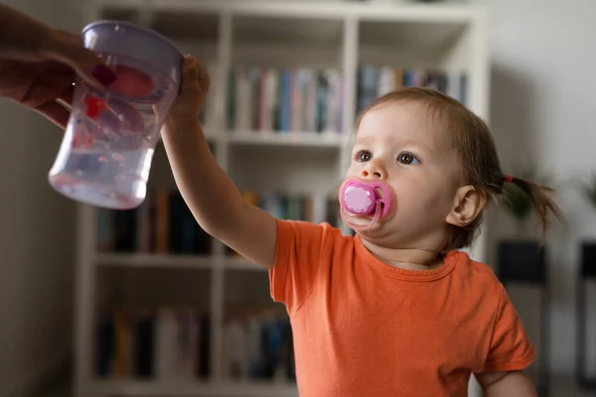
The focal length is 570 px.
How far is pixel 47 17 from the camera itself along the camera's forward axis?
7.64 feet

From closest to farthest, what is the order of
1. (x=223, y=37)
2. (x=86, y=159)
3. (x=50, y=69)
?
(x=86, y=159) < (x=50, y=69) < (x=223, y=37)

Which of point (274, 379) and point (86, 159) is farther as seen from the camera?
point (274, 379)

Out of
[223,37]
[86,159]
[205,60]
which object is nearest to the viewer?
[86,159]

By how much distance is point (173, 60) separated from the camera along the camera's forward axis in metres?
0.58

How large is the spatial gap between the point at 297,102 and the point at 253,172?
548 mm

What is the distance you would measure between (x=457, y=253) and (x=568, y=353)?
221cm

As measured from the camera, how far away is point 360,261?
0.81 meters

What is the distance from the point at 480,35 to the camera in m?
2.14

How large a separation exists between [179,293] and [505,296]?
2.05 m

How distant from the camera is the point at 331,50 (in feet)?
8.75

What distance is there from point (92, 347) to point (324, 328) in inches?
65.9

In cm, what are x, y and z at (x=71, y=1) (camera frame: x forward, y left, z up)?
(261, 104, 90)

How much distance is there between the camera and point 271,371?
224 cm

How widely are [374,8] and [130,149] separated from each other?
5.54 ft

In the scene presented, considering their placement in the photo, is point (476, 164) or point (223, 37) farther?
point (223, 37)

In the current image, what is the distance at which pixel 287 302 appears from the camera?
810mm

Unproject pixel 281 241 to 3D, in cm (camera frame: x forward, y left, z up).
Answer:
(80, 2, -6)

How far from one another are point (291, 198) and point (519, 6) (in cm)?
146

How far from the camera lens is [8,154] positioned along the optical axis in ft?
6.60

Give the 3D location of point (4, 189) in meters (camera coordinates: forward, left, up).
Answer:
(1.98, 1.02, 0.03)

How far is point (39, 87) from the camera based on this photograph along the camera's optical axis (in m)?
0.76

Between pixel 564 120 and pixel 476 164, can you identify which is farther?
pixel 564 120
